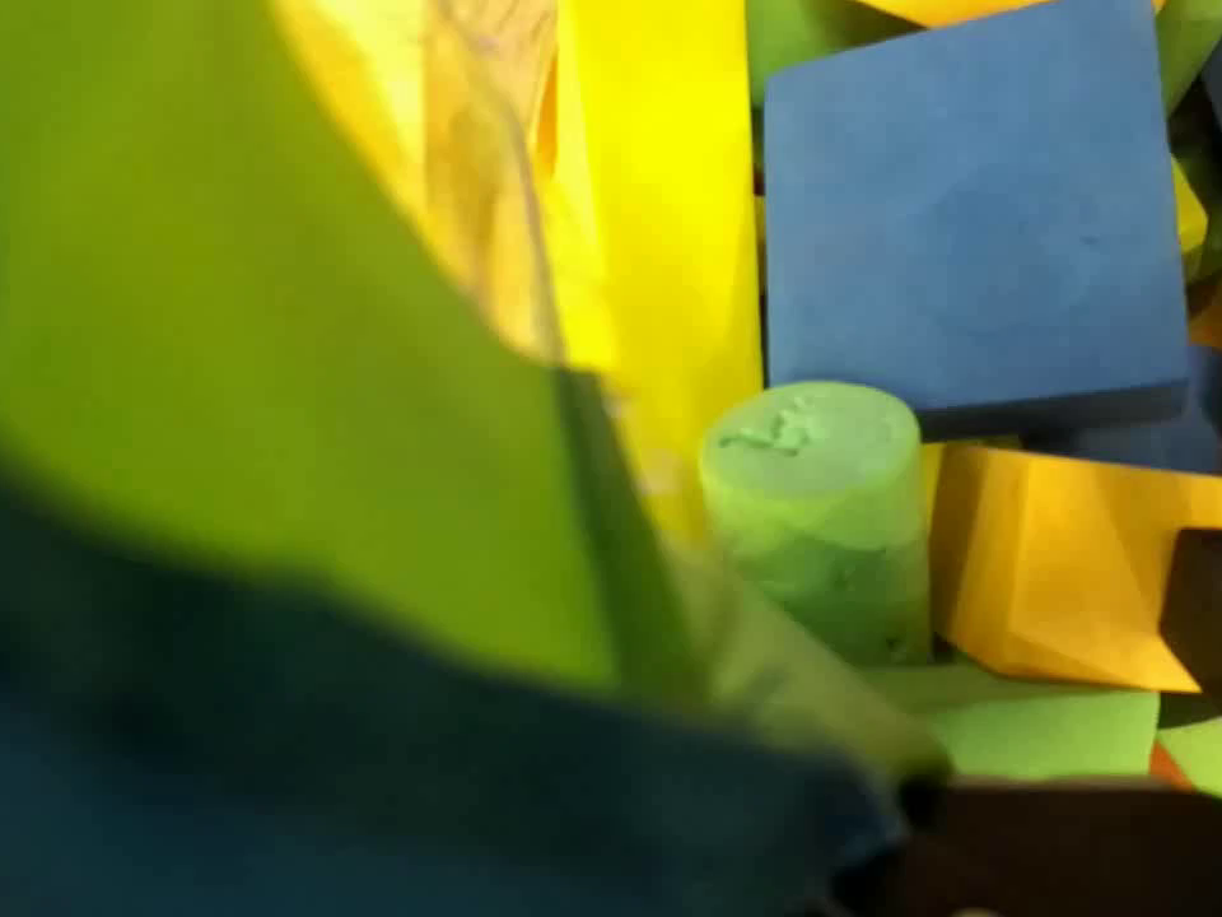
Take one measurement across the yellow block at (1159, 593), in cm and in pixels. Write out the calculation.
True size: about 3.8 cm
Endpoints: (1147, 688), (1175, 473)
Size in pixels = sqrt((1175 - 1147)^2 + (688 - 473)^2) = 217 px
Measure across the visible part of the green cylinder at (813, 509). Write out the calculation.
True size: about 4.7 cm
Endpoints: (807, 382), (820, 636)
Size in pixels = sqrt((820 - 807)^2 + (636 - 382)^2) = 254 px
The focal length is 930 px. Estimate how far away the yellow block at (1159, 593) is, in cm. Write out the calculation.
Depth = focal length * true size / size in pixels = 930 * 3.8 / 217 = 16.3 cm
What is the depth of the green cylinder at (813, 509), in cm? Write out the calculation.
Depth = focal length * true size / size in pixels = 930 * 4.7 / 254 = 17.2 cm
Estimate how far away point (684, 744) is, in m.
0.09
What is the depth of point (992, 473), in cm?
17.0
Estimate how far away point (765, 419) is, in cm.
16.9
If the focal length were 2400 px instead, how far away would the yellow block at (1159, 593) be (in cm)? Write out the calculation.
Depth = focal length * true size / size in pixels = 2400 * 3.8 / 217 = 42.0 cm
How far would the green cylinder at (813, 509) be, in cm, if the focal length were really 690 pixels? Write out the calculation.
Depth = focal length * true size / size in pixels = 690 * 4.7 / 254 = 12.8 cm
